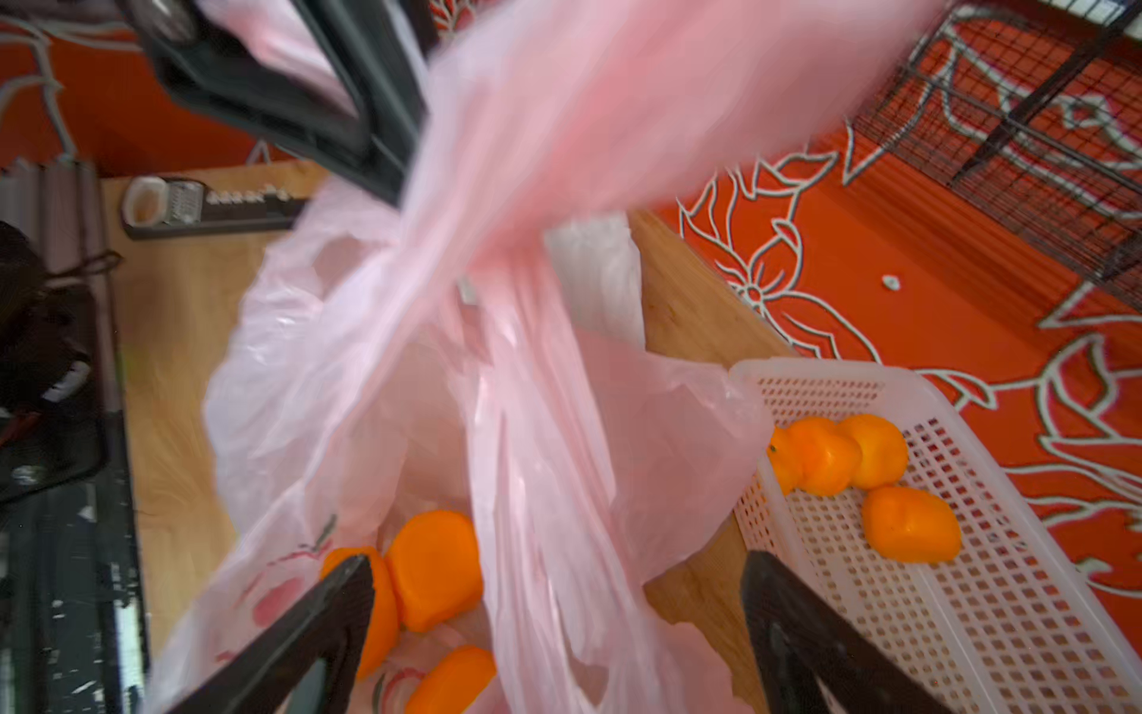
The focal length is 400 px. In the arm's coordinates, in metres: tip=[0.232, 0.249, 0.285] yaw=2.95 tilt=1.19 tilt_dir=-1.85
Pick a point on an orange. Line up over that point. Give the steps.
Orange: pixel (910, 522)
Going straight down, the gripper lands at: (484, 671)
Offset right in the picture ≈ 0.378 m
Offset up in the picture ≈ 0.108 m
Picture right, in the arm's axes = (cos(yaw), sin(yaw)) = (cos(2.95), sin(2.95)) = (-0.982, 0.190)
Picture up, in the arm's axes = (-sin(yaw), cos(yaw)) = (-0.190, -0.982)
Move = offset right · picture right + offset up · picture up = 0.378 · (-0.982, 0.190) + 0.108 · (-0.190, -0.982) = (-0.392, -0.034) m
Goal = tip + move = (0.232, 0.249) + (-0.392, -0.034) = (-0.160, 0.215) m
Length of the move = √((-0.392)² + (-0.034)²) = 0.393 m
Already lined up (within 0.02 m)? 0.393 ≥ 0.02, so no
